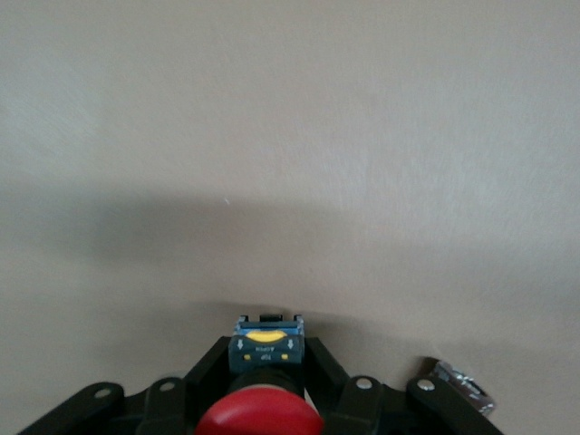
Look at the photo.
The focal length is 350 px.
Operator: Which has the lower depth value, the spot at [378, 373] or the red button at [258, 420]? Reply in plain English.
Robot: The red button at [258, 420] is closer.
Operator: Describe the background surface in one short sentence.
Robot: It is a plain, beige-grey surface with soft shadows across it.
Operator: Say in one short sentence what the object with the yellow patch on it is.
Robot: It is a small dark blue device with a yellow oval and small markings on its face.
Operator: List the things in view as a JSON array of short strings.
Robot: ["red rounded object", "small dark blue device with a yellow oval", "black frame with screws", "small dark metallic object", "plain beige-grey surface"]
